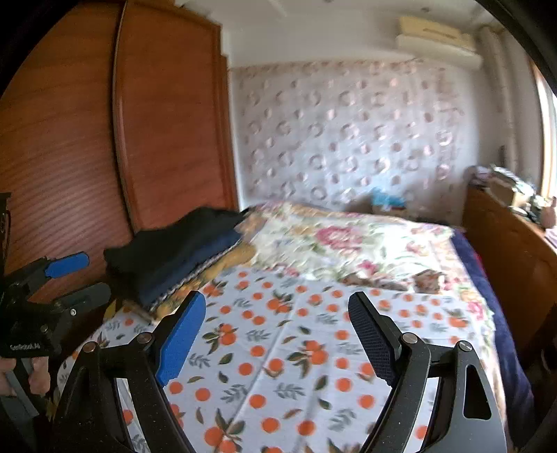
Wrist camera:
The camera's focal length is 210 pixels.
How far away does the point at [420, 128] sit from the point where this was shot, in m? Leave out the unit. 1.340
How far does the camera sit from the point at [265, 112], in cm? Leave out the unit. 179.8
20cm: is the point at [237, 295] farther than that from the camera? yes
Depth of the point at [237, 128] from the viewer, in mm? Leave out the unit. 1962
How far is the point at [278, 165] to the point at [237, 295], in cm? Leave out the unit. 181.0
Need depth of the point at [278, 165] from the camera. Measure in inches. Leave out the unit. 78.8
